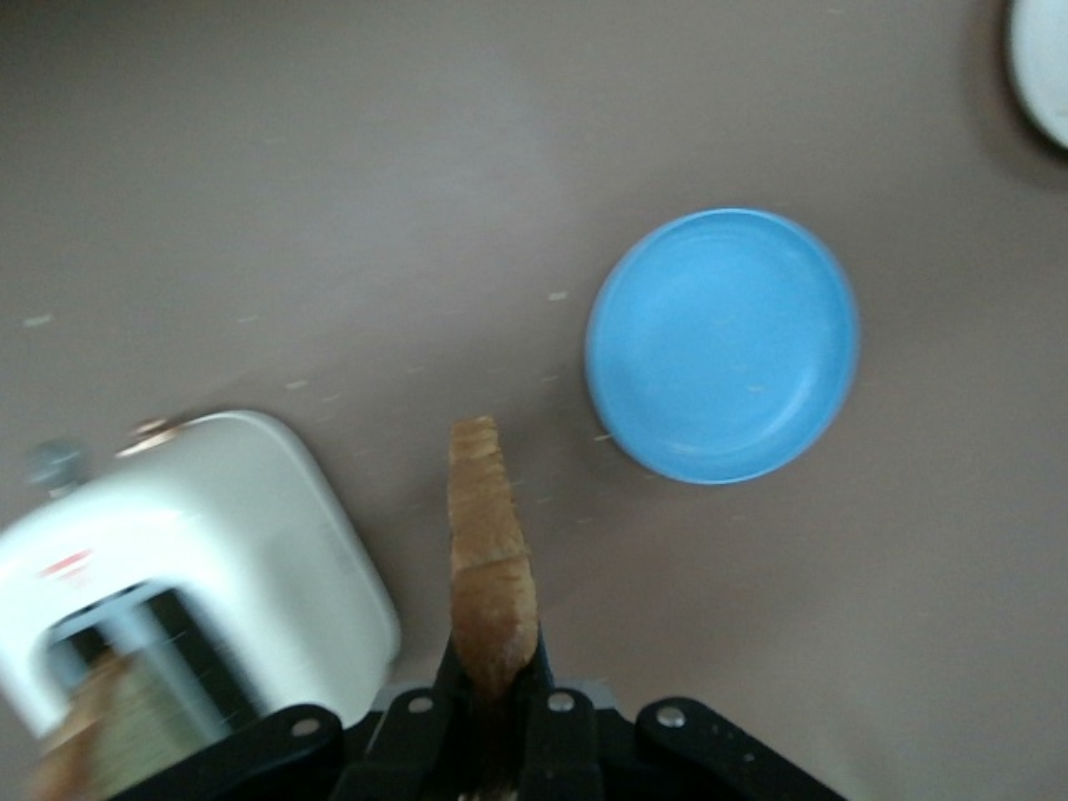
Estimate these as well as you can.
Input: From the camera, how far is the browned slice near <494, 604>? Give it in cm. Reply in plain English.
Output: The browned slice near <494, 604> sits 12.8 centimetres from the camera.
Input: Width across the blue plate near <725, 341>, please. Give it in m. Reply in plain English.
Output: The real-world width of the blue plate near <725, 341> is close to 0.205 metres.
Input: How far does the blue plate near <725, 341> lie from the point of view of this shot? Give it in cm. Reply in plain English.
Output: Seen from the camera, the blue plate near <725, 341> lies at a depth of 48.3 centimetres.
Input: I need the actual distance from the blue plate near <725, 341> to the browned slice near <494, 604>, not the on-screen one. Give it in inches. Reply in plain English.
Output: The blue plate near <725, 341> and the browned slice near <494, 604> are 15.5 inches apart.
